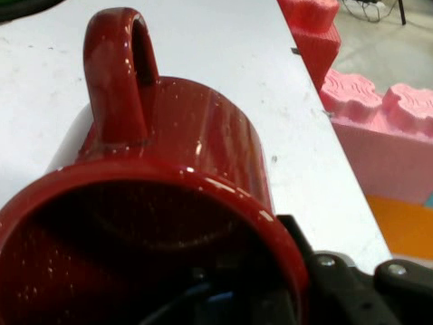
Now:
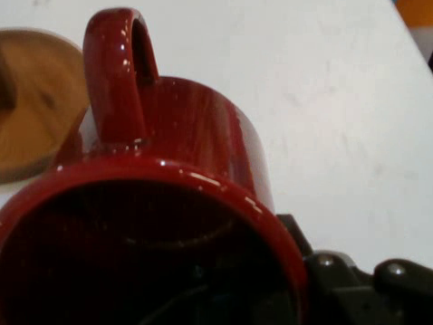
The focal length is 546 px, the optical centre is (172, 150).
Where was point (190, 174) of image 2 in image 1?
moved
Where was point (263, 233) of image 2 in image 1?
on the gripper
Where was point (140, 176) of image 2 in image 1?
moved
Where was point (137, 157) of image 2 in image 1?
moved
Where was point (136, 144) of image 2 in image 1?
moved
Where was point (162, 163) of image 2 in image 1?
moved
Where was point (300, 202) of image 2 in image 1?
out of view
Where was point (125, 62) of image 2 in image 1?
moved
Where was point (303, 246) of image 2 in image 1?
on the gripper
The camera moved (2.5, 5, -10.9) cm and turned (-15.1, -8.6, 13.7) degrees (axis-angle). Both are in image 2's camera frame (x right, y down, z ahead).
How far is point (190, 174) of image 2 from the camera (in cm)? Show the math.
Same point in image 1: it moved, so can't triangulate
Depth by eye ≈ 12.5 cm
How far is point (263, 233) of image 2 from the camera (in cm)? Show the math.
Same point in image 1: it moves with the camera, so can't triangulate
Depth by eye ≈ 13.1 cm
